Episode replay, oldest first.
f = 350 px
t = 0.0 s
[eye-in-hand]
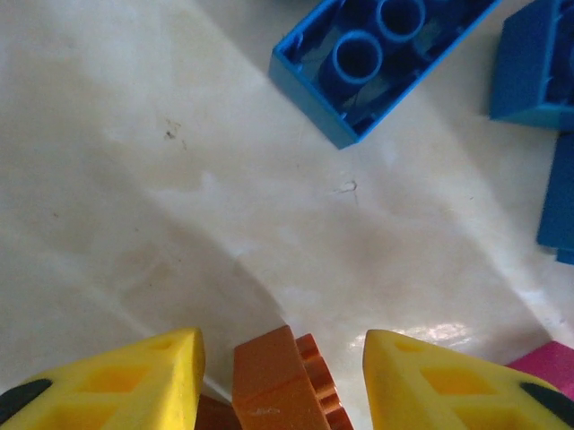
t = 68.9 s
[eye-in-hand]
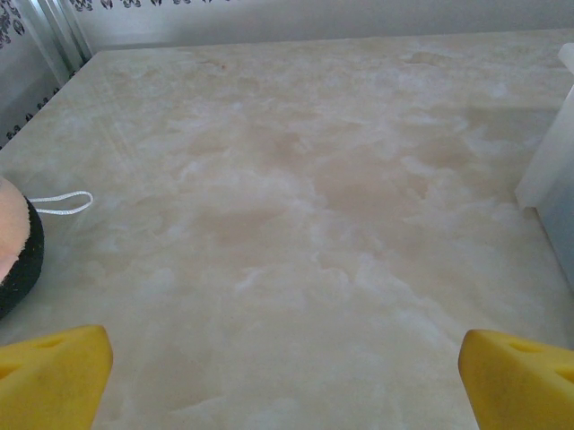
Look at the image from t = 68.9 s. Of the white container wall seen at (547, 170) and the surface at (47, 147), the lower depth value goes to the white container wall seen at (547, 170).
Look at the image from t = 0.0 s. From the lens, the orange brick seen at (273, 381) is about 8 cm away.
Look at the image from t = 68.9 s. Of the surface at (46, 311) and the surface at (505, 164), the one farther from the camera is the surface at (505, 164).
